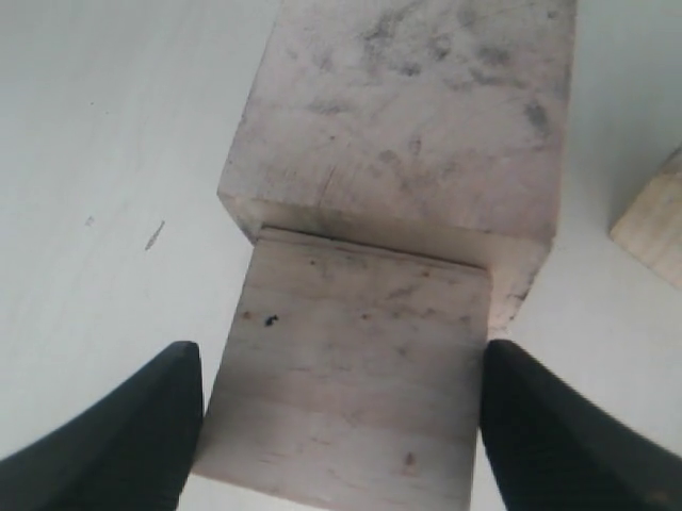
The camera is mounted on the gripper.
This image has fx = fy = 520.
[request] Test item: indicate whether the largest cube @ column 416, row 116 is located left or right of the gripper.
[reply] right
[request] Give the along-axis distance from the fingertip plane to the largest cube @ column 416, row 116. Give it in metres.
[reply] around 0.019 m
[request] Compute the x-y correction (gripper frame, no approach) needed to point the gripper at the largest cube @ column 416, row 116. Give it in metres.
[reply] 0.016 m to the right, then 0.057 m up
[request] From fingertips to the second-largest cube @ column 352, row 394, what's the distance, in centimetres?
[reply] around 0.8 cm
